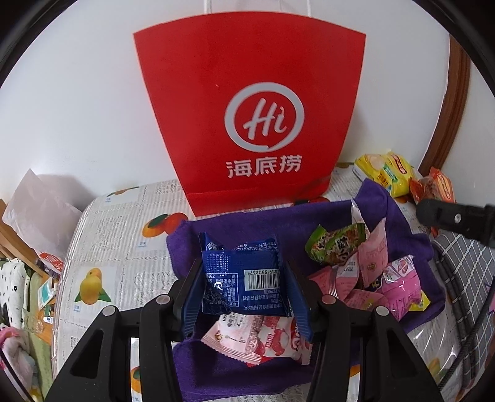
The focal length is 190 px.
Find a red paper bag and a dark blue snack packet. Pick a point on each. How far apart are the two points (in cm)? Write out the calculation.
Red paper bag: at (253, 95), depth: about 15.5 cm
Dark blue snack packet: at (244, 277), depth: about 10.3 cm
Gap across the image: about 14.9 cm
Depth gap = 15.5 - 10.3 = 5.2 cm
Total distance = sqrt(gap across the image^2 + depth gap^2) = sqrt(14.9^2 + 5.2^2) = 15.8 cm
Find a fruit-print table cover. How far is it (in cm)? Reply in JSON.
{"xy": [117, 261], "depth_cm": 24.5}
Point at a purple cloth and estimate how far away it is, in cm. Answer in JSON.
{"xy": [207, 374], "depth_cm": 13.4}
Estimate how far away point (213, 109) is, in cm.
16.3
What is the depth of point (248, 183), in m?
0.254
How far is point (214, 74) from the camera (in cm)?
13.3
